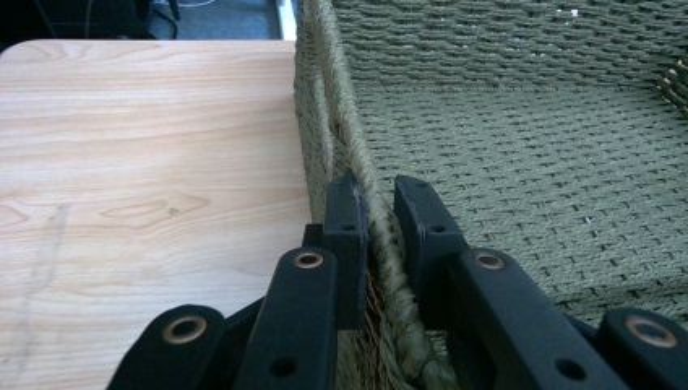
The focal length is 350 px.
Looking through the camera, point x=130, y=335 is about 0.170 meters away.
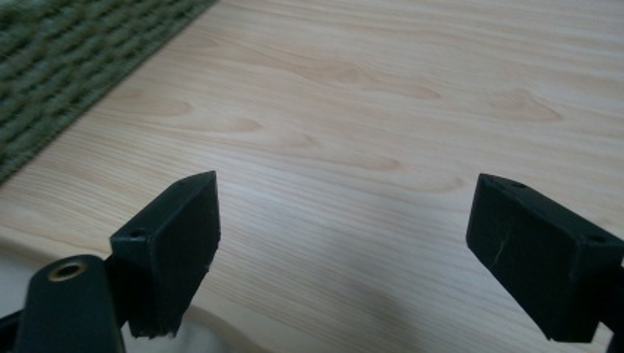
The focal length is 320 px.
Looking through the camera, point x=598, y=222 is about 0.148 meters away.
